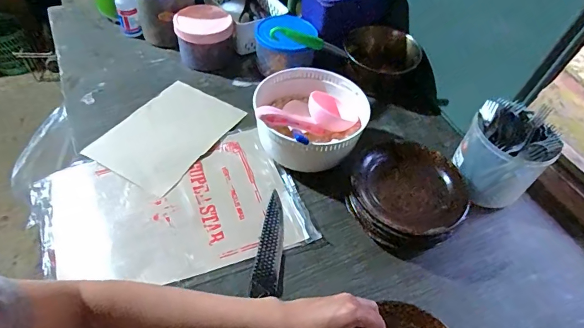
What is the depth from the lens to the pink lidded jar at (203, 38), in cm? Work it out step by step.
Edges: (203, 4), (203, 71)
True size parallel to the image plane ~ 15.4 cm
Apparent size = 71 - 4 = 67 px
Focal length ~ 390 px
Depth = focal length * true size / apparent size = 390 * 15.4 / 67 = 89.6 cm
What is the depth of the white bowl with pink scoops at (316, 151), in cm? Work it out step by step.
Edges: (255, 115), (370, 115)
True size parallel to the image plane ~ 21.5 cm
Apparent size = 370 - 255 = 115 px
Depth = focal length * true size / apparent size = 390 * 21.5 / 115 = 72.9 cm
